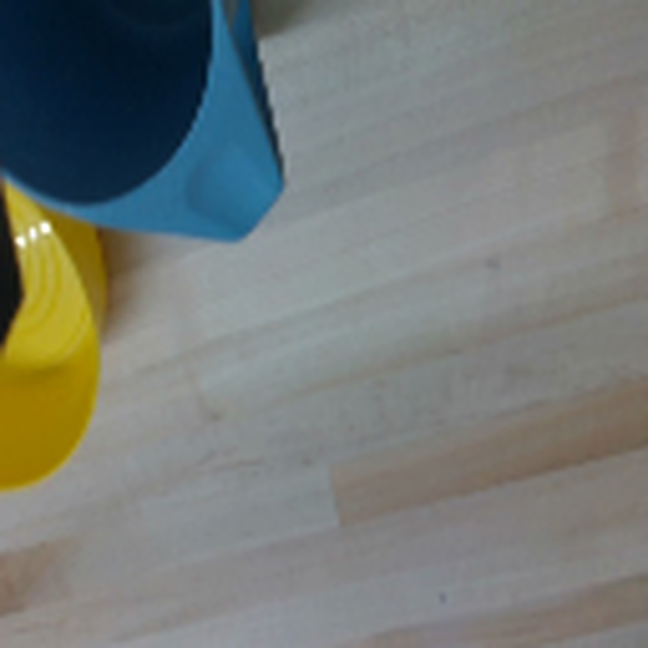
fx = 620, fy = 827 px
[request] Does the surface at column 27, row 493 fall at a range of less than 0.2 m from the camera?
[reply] No.
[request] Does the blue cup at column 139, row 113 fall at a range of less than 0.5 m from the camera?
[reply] Yes.
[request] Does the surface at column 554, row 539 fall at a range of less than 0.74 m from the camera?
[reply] Yes.
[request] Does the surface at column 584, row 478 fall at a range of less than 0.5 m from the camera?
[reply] Yes.
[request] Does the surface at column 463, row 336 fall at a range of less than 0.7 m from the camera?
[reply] Yes.
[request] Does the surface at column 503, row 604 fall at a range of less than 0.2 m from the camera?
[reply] No.
